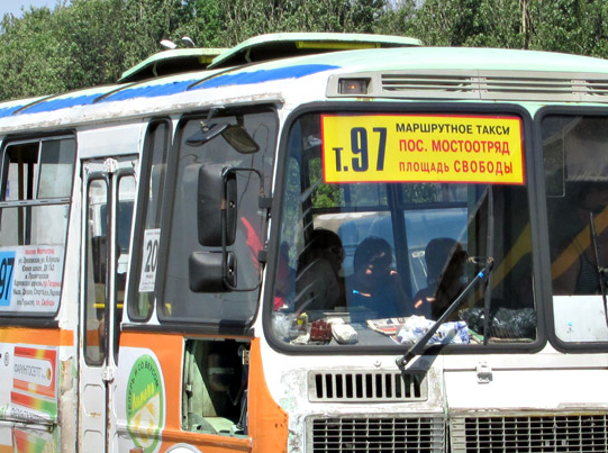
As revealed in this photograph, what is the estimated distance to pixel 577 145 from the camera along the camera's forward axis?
7751mm

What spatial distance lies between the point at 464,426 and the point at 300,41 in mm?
2655

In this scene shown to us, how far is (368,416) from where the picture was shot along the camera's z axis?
23.5ft

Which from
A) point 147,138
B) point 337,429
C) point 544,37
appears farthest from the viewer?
point 544,37

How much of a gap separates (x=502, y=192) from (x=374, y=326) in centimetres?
83

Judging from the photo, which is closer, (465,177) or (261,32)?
(465,177)

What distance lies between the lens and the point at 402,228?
24.3 feet

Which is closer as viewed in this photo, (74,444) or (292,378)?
(292,378)

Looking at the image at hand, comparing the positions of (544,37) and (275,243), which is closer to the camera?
(275,243)

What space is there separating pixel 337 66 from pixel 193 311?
1.33 meters

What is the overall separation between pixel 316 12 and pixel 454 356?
55110 millimetres

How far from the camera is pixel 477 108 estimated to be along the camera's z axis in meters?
7.61

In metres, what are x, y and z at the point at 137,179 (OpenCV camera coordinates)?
(-0.83, -0.23, 8.58)

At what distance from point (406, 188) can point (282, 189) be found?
535mm

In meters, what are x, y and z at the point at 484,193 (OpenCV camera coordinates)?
(0.79, -0.14, 7.53)

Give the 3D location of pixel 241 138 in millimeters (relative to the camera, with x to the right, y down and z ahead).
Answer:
(-283, -393, 7776)

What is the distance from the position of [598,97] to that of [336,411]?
6.34 feet

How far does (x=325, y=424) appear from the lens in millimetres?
7126

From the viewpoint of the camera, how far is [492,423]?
286 inches

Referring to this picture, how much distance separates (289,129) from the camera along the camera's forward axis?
7463 mm

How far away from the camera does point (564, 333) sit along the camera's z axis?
749 centimetres

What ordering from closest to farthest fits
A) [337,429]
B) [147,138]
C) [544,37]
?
[337,429], [147,138], [544,37]

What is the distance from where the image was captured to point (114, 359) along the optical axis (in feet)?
28.3
